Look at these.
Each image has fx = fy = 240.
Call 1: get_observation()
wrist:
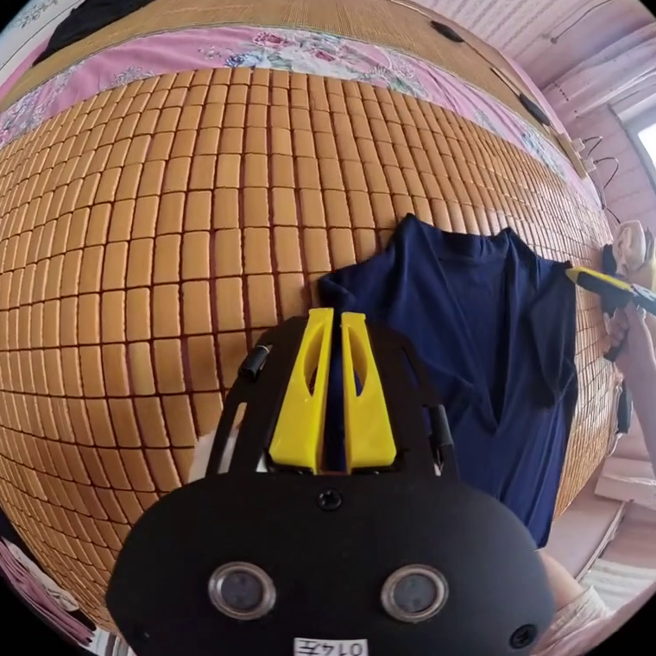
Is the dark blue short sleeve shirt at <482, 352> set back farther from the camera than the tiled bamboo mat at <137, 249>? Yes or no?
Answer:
Yes
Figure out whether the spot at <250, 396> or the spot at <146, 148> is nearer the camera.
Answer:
spot at <250, 396>
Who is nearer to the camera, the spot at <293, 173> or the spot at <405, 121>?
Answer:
spot at <293, 173>
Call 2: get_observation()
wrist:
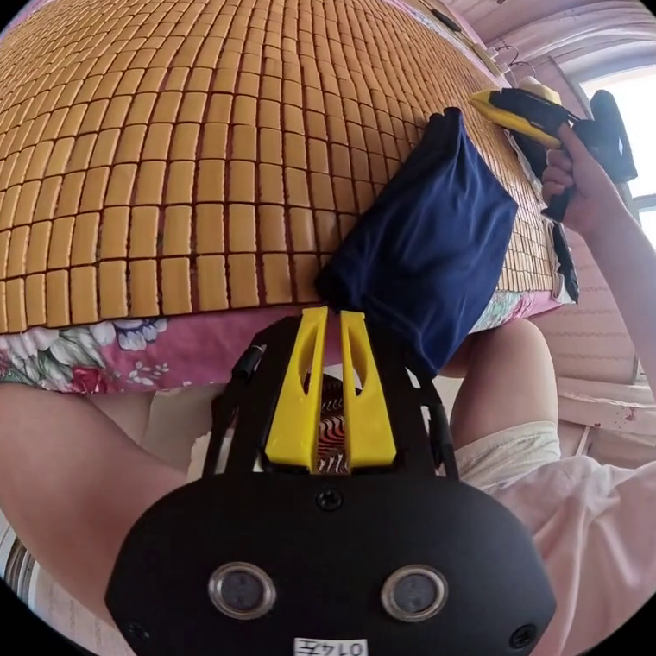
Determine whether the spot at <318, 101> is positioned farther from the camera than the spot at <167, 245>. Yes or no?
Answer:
Yes
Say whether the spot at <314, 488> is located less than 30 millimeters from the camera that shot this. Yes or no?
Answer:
No
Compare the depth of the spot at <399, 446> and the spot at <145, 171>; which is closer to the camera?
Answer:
spot at <399, 446>
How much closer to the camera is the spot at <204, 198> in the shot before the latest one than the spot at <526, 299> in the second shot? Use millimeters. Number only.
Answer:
216
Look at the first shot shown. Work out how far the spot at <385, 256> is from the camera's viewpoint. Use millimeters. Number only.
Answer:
186
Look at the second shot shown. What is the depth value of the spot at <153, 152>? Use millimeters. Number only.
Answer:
117
